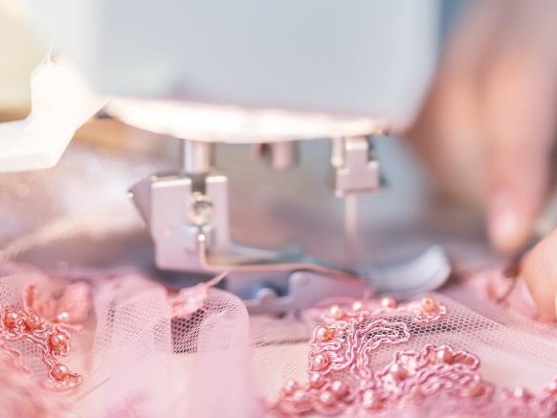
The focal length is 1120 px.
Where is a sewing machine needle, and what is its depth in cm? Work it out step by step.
Location: (351, 229)
Edges: (351, 194), (351, 265)
Apparent span = 265 − 194 = 71 px
Real span ≈ 1.3 cm
Distance = focal length × real span / apparent span = 1120 × 1.3 / 71 = 20.5 cm
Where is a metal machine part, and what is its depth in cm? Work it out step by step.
Location: (263, 270)
Edges: (137, 208), (445, 276)
Apparent span = √((445 − 137)² + (276 − 208)²) = 315 px
Real span ≈ 5.6 cm
Distance = focal length × real span / apparent span = 1120 × 5.6 / 315 = 19.9 cm
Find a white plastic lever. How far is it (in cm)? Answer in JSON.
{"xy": [6, 137], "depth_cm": 19.2}
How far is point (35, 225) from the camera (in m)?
0.221
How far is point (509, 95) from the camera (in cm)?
19.1
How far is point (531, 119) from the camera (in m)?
0.190
